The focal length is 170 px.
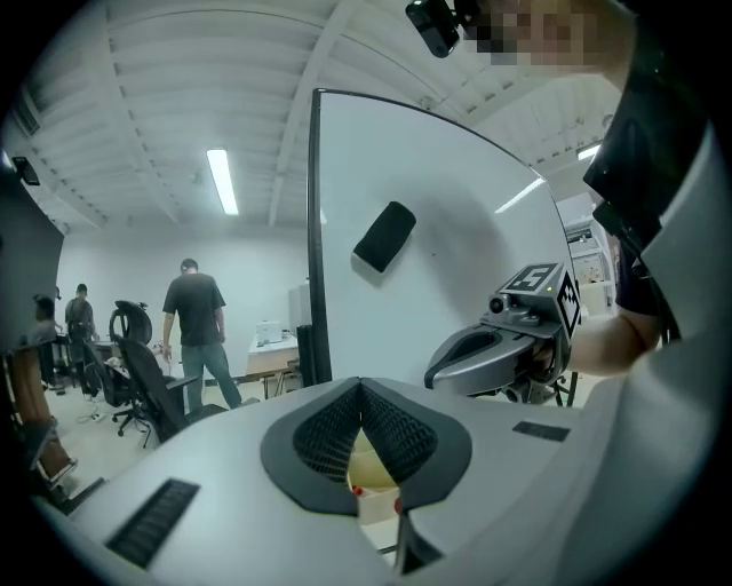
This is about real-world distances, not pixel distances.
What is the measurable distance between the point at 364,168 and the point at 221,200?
2.300m

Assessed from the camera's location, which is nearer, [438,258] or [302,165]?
[438,258]

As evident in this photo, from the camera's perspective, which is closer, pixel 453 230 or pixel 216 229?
pixel 453 230

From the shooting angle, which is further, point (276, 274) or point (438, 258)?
point (276, 274)

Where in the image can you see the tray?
(373, 469)

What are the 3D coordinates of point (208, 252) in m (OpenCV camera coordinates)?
(-2.542, -0.616, 2.234)

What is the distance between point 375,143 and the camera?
0.969 feet

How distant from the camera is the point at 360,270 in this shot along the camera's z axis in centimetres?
25.5

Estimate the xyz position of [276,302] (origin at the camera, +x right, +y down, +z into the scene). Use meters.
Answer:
(-1.482, 0.218, 2.732)

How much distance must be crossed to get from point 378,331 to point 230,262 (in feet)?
10.288

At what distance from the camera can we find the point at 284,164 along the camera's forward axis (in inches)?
62.05

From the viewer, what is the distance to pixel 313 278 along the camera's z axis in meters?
0.237

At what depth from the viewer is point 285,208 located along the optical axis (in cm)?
266.8

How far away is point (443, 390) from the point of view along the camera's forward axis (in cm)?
12.2

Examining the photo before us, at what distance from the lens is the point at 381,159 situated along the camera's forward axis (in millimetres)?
292

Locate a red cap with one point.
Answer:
(356,490)

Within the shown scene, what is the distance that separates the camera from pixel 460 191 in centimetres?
33.7

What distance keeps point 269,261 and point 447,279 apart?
3.067m

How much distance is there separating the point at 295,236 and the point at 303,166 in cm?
140.8
